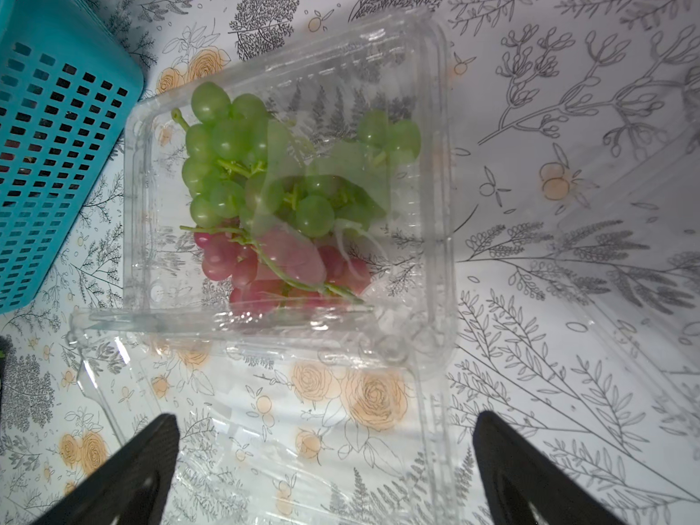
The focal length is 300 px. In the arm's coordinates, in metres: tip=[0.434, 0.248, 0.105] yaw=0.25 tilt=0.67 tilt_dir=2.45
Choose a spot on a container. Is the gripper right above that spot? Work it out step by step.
Container: pixel (301, 386)
Going straight down, the gripper lands at: (388, 360)
Error right in the picture ≈ -0.057 m
Error up in the picture ≈ -0.023 m
Picture right, in the arm's axes = (cos(yaw), sin(yaw)) = (cos(0.25), sin(0.25)) = (0.969, 0.247)
Picture up, in the arm's axes = (-sin(yaw), cos(yaw)) = (-0.247, 0.969)
Move = error right · picture right + error up · picture up = -0.057 · (0.969, 0.247) + (-0.023) · (-0.247, 0.969) = (-0.050, -0.036) m
New position = tip + move = (0.434, 0.248) + (-0.050, -0.036) = (0.384, 0.212) m
Distance to move = √((-0.050)² + (-0.036)²) = 0.062 m
Lined up (within 0.02 m)? 0.062 ≥ 0.02, so no
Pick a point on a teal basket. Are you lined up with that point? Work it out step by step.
Teal basket: pixel (52, 81)
Going straight down, the gripper lands at: (388, 360)
Error right in the picture ≈ -0.213 m
Error up in the picture ≈ 0.168 m
Picture right, in the arm's axes = (cos(yaw), sin(yaw)) = (cos(0.25), sin(0.25)) = (0.969, 0.247)
Picture up, in the arm's axes = (-sin(yaw), cos(yaw)) = (-0.247, 0.969)
Move = error right · picture right + error up · picture up = -0.213 · (0.969, 0.247) + 0.168 · (-0.247, 0.969) = (-0.248, 0.110) m
New position = tip + move = (0.434, 0.248) + (-0.248, 0.110) = (0.186, 0.358) m
Distance to move = √((-0.248)² + 0.110²) = 0.271 m
Lined up (within 0.02 m)? 0.271 ≥ 0.02, so no
